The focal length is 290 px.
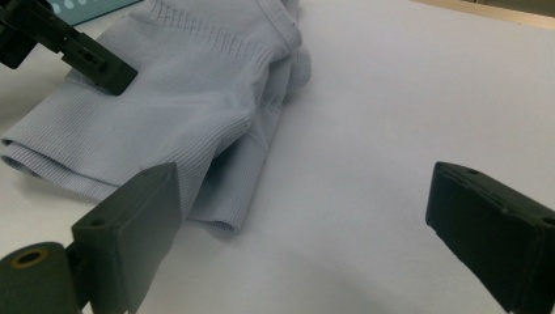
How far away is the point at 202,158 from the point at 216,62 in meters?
0.093

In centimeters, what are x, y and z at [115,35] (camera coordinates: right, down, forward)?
(-11.8, -8.9, 20.7)

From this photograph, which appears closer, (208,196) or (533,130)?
(208,196)

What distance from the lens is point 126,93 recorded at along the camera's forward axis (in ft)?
0.629

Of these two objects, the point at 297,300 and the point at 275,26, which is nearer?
the point at 297,300

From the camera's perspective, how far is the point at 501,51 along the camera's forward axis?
0.881ft

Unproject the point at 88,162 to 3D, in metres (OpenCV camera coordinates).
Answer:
(-0.111, 0.004, 0.166)

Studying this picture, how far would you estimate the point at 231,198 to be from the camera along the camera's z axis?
155 mm

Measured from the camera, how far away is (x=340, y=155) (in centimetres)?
18.4

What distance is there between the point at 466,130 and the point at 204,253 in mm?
190

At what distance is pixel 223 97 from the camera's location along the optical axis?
182 mm

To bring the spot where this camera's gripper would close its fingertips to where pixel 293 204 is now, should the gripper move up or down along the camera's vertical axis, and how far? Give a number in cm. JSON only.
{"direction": "down", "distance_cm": 2.0}

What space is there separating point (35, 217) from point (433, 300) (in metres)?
0.208

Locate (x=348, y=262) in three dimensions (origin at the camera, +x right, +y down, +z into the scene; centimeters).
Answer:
(3.5, 5.1, 13.8)

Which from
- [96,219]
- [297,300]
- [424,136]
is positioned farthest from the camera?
[424,136]

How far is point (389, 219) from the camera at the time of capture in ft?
0.501

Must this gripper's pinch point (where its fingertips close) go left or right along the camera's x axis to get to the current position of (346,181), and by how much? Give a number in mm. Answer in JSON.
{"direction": "right", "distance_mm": 33}

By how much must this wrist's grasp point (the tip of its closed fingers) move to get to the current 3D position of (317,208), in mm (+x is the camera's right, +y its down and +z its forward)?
(14, 22, 45)

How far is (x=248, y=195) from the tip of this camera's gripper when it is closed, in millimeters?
56

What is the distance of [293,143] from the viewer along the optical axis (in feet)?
0.629

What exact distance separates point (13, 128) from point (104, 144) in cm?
5.1

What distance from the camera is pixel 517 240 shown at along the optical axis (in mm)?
64

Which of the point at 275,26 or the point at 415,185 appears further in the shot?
the point at 275,26

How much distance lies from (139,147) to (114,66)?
63mm

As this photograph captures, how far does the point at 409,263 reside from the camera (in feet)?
0.448

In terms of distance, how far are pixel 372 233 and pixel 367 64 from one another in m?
0.166

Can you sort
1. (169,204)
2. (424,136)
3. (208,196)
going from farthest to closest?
(424,136)
(208,196)
(169,204)
